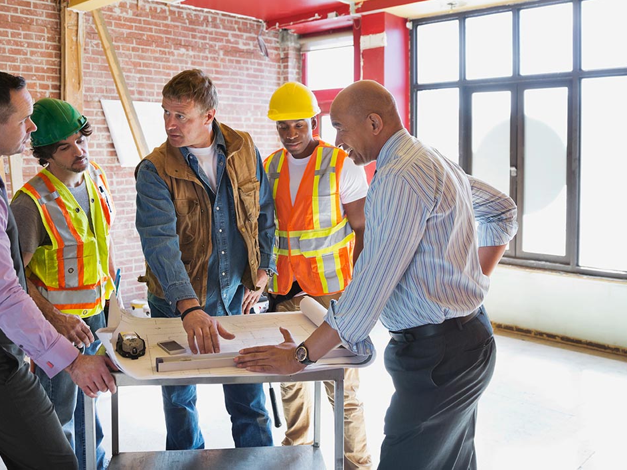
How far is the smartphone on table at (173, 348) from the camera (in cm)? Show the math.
Edges: (157, 344), (186, 351)
Physical span ≈ 8.9 cm
Apparent span = √((186 − 157)² + (351 − 344)²) = 30 px
Focal length ≈ 620 px
Depth = focal length × physical span ÷ apparent span = 620 × 8.9 ÷ 30 = 183.9 cm
